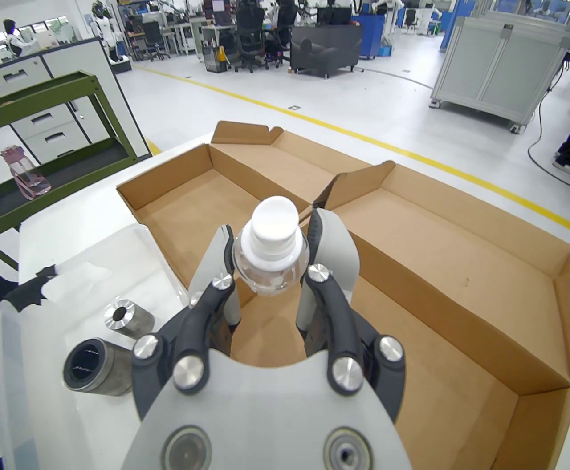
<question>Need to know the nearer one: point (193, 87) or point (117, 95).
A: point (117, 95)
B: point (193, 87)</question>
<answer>A</answer>
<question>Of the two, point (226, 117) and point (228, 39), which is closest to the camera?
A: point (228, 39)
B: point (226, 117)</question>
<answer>B</answer>
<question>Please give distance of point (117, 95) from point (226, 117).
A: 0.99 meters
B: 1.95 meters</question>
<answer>A</answer>
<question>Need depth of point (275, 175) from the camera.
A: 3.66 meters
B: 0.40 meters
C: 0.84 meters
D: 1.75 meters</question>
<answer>B</answer>
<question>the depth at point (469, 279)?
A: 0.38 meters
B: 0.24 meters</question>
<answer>B</answer>
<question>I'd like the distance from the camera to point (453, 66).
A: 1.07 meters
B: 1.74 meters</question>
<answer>B</answer>
